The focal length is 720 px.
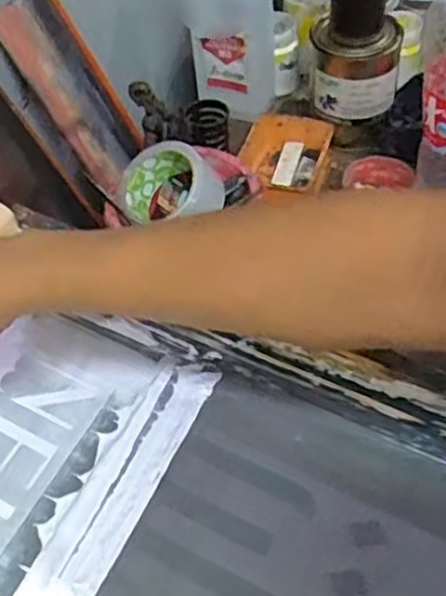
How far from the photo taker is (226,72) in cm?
93.0

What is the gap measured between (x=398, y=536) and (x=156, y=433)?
0.566ft

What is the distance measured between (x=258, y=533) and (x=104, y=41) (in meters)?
0.772

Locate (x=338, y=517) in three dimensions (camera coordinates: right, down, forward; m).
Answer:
(0.073, 0.139, 0.476)

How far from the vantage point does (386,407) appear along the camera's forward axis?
485 mm

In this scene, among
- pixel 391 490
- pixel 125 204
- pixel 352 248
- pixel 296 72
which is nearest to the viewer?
pixel 352 248

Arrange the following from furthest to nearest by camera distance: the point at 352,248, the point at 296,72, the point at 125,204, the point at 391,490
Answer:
the point at 296,72, the point at 125,204, the point at 391,490, the point at 352,248

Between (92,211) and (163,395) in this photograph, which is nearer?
(163,395)

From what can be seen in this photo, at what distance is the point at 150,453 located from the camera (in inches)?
20.07

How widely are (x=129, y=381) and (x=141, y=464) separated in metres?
0.067

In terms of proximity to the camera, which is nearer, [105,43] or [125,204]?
[125,204]

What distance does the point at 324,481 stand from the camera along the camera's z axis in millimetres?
495

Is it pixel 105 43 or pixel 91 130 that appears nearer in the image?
pixel 91 130

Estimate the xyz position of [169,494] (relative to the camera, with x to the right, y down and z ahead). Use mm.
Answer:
(-36, 129, 487)

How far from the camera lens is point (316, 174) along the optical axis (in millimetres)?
867

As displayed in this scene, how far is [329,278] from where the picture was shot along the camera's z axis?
0.342 meters

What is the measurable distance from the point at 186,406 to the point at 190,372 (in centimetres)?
2.9

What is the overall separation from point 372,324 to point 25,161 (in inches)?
19.35

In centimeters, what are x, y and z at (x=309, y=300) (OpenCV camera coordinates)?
(4.2, 0.1, 35.1)

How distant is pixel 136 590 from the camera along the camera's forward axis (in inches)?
17.88

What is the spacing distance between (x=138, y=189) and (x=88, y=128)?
118mm

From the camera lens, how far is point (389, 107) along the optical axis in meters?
0.867

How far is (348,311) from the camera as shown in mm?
346
